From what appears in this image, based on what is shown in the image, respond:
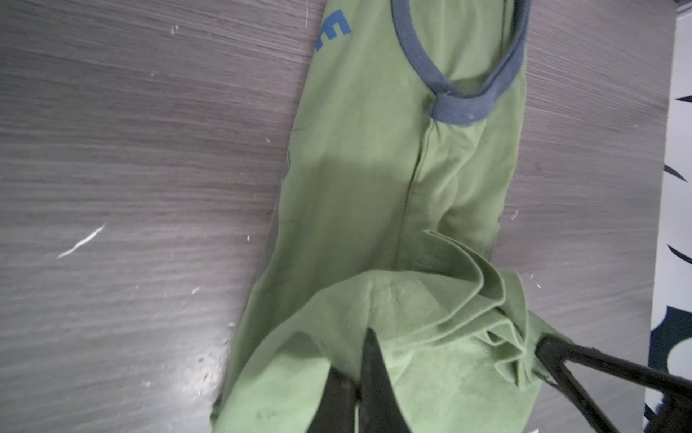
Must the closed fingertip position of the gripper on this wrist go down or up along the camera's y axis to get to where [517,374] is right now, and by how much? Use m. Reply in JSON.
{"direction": "down", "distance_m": 0.064}

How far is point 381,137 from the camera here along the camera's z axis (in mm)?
183

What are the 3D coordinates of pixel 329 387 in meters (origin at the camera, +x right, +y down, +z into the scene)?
(-0.005, 0.045, 0.066)

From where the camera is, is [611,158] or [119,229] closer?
[119,229]

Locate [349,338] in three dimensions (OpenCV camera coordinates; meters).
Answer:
(0.000, 0.042, 0.085)

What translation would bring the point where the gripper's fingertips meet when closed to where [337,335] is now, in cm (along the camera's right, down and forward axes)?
(-0.4, -0.8, -0.8)

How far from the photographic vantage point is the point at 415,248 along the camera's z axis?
0.624ft

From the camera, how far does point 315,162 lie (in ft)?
0.56

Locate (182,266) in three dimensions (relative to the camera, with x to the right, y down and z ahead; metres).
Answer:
(-0.102, 0.032, 0.149)

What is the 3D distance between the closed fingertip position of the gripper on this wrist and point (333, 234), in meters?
0.09

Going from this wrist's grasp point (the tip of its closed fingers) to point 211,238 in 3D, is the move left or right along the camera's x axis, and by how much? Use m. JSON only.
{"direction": "left", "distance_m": 0.088}

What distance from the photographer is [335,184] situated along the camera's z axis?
175 millimetres

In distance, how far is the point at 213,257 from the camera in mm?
154

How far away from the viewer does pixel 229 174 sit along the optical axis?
0.16m

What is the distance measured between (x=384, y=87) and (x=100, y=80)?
6.75 inches

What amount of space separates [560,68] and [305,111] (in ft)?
1.00

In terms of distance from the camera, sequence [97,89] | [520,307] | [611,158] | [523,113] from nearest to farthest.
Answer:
[97,89] → [520,307] → [523,113] → [611,158]

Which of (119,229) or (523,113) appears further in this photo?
(523,113)

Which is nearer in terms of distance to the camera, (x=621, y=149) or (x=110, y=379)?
(x=110, y=379)

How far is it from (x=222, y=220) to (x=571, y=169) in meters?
0.38

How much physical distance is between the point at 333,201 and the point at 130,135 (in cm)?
12.4

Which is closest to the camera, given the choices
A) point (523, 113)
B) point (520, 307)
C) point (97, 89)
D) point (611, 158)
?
point (97, 89)

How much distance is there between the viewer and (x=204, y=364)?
0.15 meters

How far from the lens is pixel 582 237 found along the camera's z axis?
30.8 centimetres

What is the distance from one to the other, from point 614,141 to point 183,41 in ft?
1.62

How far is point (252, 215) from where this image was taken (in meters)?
0.16
